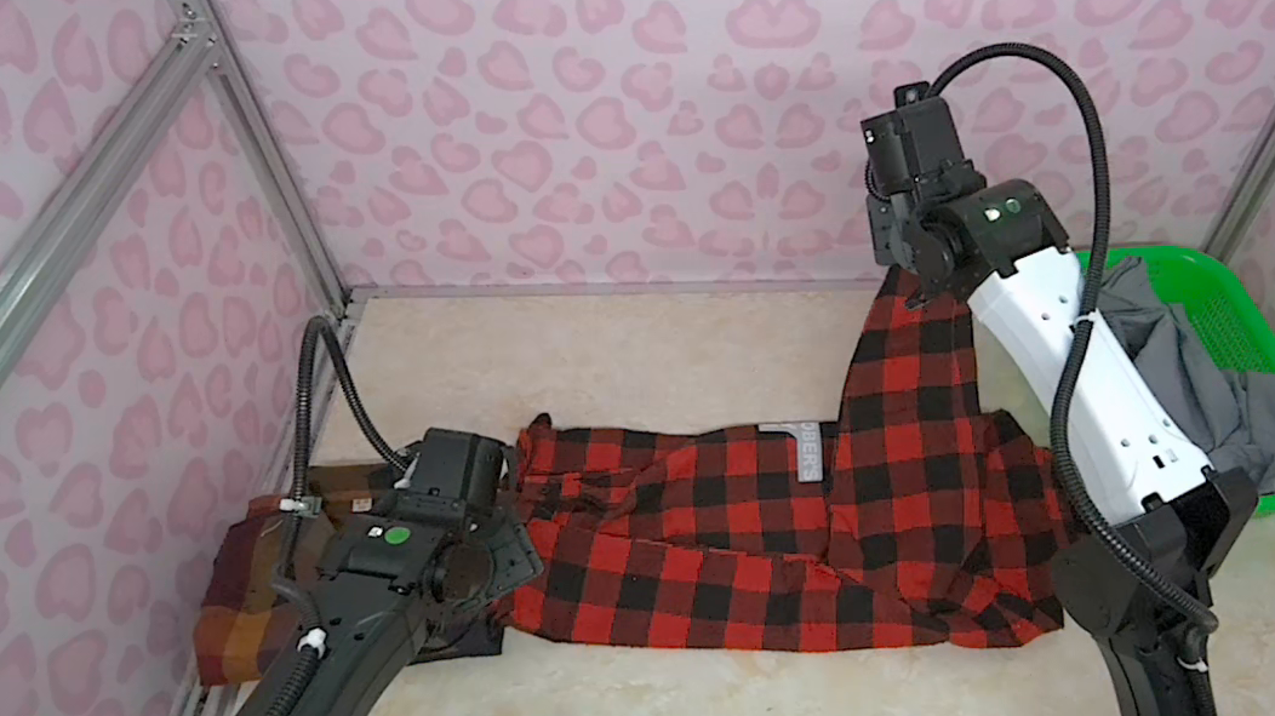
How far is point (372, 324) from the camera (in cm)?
120.5
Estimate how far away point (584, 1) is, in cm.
96.6
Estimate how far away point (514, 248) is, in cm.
121.6
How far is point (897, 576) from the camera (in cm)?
90.6
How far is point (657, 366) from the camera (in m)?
1.16
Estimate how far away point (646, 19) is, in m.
0.98
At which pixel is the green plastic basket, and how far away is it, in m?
(1187, 280), 1.134 m
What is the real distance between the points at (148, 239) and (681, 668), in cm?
67.6
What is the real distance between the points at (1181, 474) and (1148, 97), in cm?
65.5
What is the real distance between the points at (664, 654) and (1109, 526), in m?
0.48
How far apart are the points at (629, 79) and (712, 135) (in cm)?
11.9
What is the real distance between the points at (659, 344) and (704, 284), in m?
0.13
